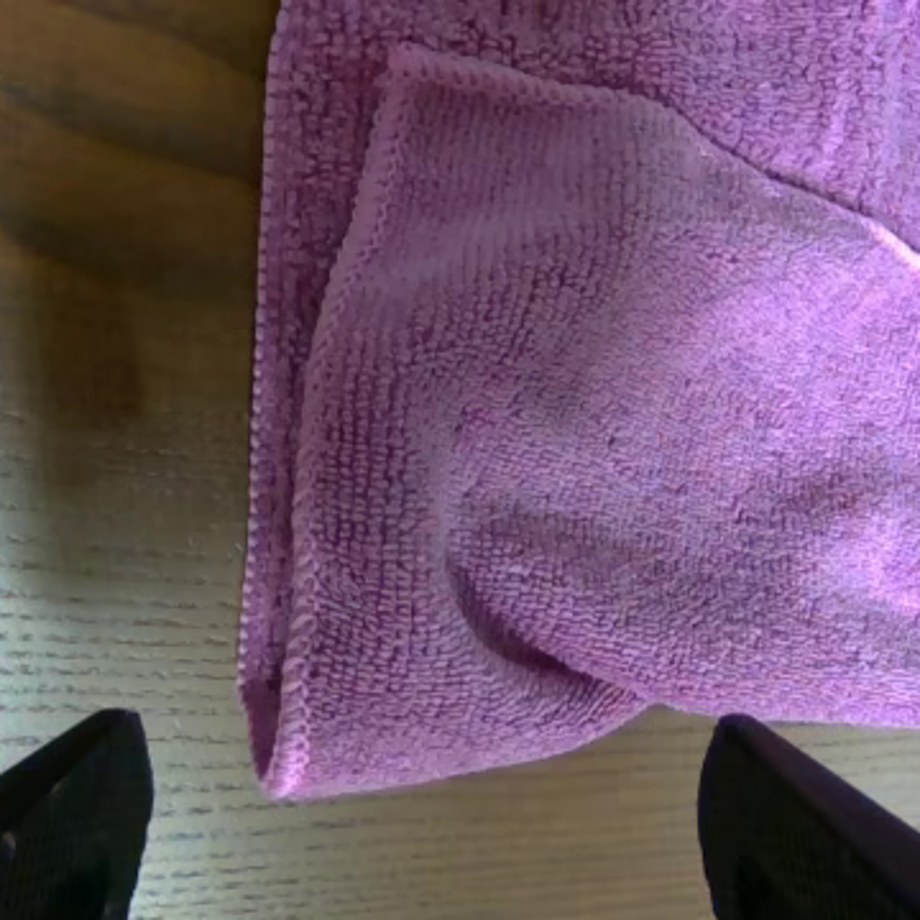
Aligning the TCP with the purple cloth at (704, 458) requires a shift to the right.
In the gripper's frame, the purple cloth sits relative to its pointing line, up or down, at 0.3 inches up.
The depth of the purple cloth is 5.9 inches.
